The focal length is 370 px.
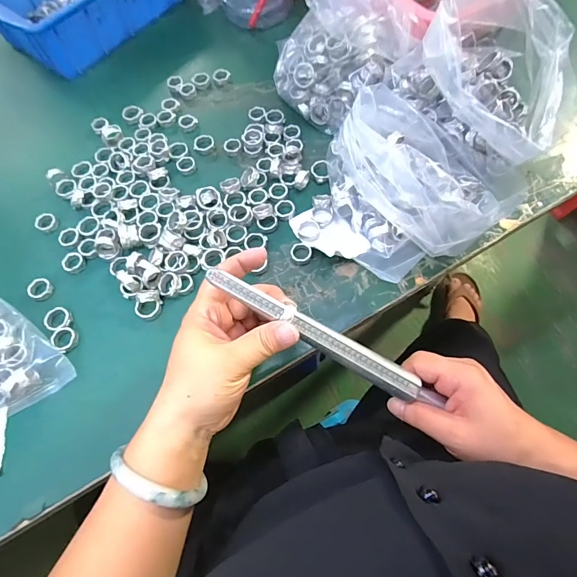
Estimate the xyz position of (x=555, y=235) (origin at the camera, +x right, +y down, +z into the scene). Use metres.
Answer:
(0.838, -0.166, 1.148)

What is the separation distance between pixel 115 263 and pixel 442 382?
1.023 feet

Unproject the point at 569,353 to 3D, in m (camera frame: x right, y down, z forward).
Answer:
(0.779, 0.180, 1.013)

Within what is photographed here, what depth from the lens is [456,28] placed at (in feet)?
0.98

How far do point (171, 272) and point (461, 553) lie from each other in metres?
0.29

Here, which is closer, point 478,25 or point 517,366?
point 478,25

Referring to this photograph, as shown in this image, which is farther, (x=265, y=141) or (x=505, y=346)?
(x=505, y=346)

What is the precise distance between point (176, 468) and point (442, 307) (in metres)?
0.95

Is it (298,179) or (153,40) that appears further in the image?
(153,40)

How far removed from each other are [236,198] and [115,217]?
0.410 feet

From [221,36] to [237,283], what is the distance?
440mm

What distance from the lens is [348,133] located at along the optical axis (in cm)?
32.6

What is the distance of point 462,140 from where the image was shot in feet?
1.14

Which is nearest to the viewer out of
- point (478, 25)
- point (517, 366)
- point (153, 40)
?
point (478, 25)

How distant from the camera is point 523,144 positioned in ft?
1.04

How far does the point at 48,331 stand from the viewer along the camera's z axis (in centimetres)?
33.1

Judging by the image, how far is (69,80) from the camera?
486mm

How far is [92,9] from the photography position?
0.45 metres

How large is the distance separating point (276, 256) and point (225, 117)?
0.656 feet

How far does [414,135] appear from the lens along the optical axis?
1.107ft

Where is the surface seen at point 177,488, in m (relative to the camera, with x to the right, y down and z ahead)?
(-0.073, 0.131, 0.240)

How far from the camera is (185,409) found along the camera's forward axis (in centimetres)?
23.3

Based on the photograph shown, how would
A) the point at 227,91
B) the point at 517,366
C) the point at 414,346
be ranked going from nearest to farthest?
the point at 227,91 < the point at 414,346 < the point at 517,366
